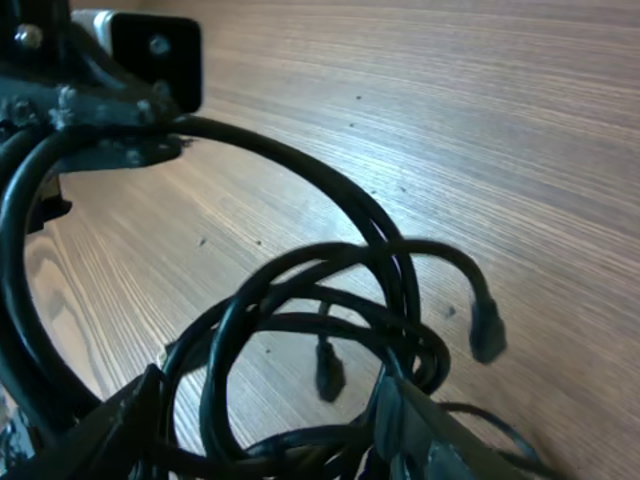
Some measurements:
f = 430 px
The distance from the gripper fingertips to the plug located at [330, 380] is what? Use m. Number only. 0.263
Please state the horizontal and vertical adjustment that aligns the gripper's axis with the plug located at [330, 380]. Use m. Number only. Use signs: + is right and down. 0.043, 0.173
